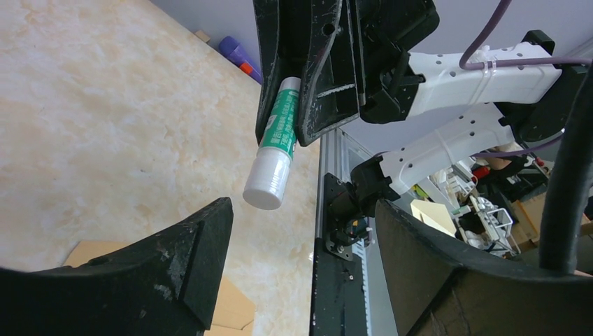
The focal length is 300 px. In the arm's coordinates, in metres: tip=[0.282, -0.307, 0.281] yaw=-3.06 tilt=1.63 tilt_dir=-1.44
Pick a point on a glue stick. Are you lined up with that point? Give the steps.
Glue stick: at (270, 168)
Where the gripper would land if lowered vertically: (142, 335)
Gap right in the picture ≈ -0.020 m, ignoring height (the point only appears right of the landing spot because of the viewpoint)
Gap up in the picture ≈ 0.014 m
Picture right, in the arm's axes = (cos(yaw), sin(yaw)) = (cos(-3.06), sin(-3.06)) = (-0.997, -0.082)
Picture up, in the arm's axes = (-sin(yaw), cos(yaw)) = (0.082, -0.997)
Move = gap right · picture right + gap up · picture up = -0.020 · (-0.997, -0.082) + 0.014 · (0.082, -0.997) = (0.021, -0.012) m
Goal = tip + move = (0.282, -0.307) + (0.021, -0.012) = (0.303, -0.319) m
Distance to move = √(0.021² + (-0.012)²) = 0.024 m
Lined up (within 0.02 m)? 0.024 ≥ 0.02, so no
